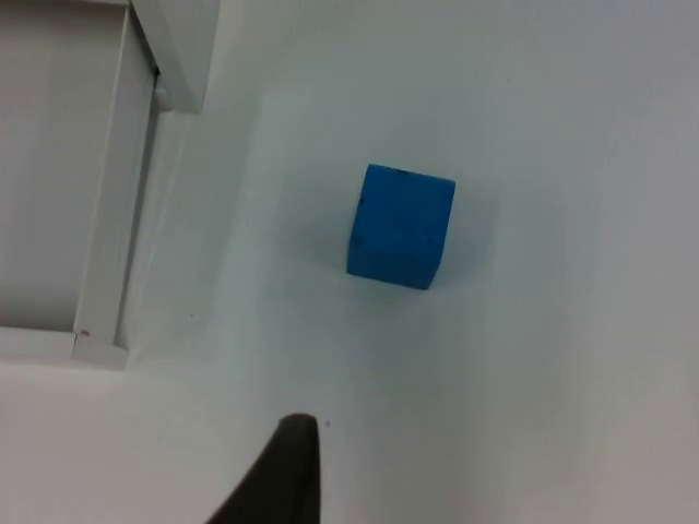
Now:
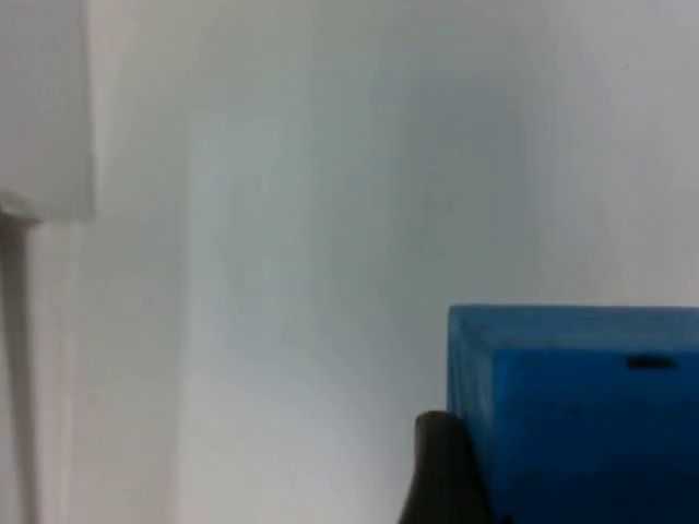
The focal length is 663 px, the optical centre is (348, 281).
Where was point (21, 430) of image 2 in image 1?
[132, 222]
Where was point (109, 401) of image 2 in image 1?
[190, 213]
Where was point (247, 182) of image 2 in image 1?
[292, 109]
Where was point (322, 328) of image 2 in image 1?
[323, 191]
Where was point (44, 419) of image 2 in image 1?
[148, 218]
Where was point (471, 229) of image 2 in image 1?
[416, 151]
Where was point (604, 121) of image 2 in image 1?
[495, 107]
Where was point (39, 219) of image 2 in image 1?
[170, 108]
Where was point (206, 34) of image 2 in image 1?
[283, 33]
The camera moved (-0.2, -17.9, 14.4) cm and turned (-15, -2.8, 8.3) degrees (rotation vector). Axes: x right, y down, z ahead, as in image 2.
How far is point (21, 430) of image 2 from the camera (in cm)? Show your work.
Match in image 1: (132, 222)
Lens distortion: small
Without the rotation = (132, 222) rotated by (15, 2.8, -8.3) degrees = (138, 73)
Shift in y = 73 - 430 = -357 px
Pixels from centre = 73 - 281 = -208 px
Depth = (focal length * move down - pixels from centre * move ahead) / shift = (663 * (-17.9) - (-208) * 14.4) / (-357) = (-11867.7 - (-2995.2)) / (-357) = -8872.5 / (-357) = 24.9 cm
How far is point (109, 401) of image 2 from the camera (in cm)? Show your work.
Match in image 1: (190, 213)
Lens distortion: small
Without the rotation = (190, 213) rotated by (15, 2.8, -8.3) degrees = (194, 54)
Shift in y = 54 - 401 = -347 px
Pixels from centre = 54 - 281 = -227 px
Depth = (focal length * move down - pixels from centre * move ahead) / shift = (663 * (-17.9) - (-227) * 14.4) / (-347) = (-11867.7 - (-3268.8)) / (-347) = -8598.9 / (-347) = 24.8 cm
